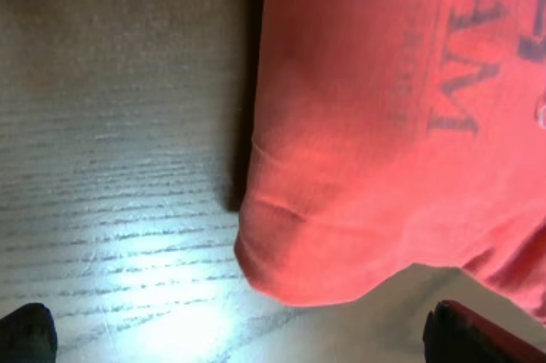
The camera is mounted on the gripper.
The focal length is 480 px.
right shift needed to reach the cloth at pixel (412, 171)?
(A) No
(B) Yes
(B)
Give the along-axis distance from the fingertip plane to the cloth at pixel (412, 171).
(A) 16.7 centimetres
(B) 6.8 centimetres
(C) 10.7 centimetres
(B)
